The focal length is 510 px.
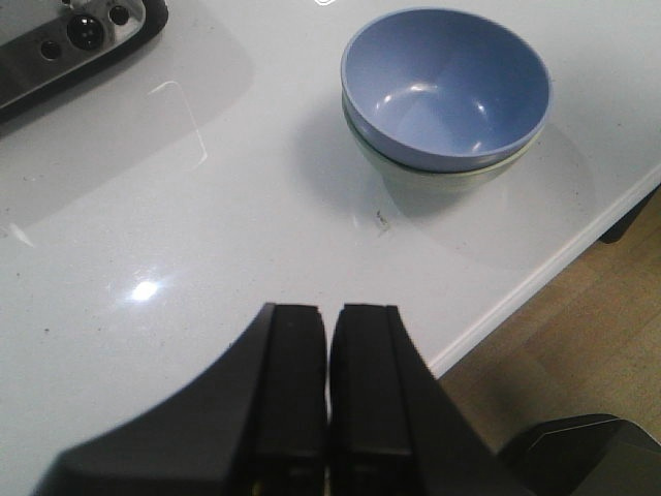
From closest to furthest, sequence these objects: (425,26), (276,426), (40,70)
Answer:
(276,426)
(425,26)
(40,70)

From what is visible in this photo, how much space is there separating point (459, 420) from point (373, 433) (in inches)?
0.55

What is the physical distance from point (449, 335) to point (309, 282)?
3.75 inches

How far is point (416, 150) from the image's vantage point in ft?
0.933

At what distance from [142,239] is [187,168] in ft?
0.212

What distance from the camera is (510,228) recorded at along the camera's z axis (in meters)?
0.344

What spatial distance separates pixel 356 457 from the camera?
2.81 inches

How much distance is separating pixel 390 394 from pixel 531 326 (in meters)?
1.016

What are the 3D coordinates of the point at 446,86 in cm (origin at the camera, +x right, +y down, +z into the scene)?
(8.6, -10.3, 37.9)

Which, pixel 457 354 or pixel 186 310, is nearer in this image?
pixel 457 354

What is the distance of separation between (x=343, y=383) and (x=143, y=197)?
33.0 cm

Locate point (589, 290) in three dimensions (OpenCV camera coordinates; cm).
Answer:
(52.4, 13.4, 103.7)

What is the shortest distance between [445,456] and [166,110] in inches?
15.91

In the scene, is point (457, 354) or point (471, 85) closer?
point (457, 354)

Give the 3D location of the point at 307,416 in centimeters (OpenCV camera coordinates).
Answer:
(-0.4, 3.0, 7.9)

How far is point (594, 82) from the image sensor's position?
1.318ft

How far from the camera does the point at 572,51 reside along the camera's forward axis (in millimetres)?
420

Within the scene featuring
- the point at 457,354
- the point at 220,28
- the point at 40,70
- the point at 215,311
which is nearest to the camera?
the point at 457,354

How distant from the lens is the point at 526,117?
1.078 feet

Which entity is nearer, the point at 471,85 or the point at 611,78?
the point at 471,85

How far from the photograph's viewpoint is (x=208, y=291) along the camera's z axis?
33.9 centimetres

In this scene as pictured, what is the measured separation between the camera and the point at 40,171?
401 mm

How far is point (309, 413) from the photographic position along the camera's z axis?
0.261 feet
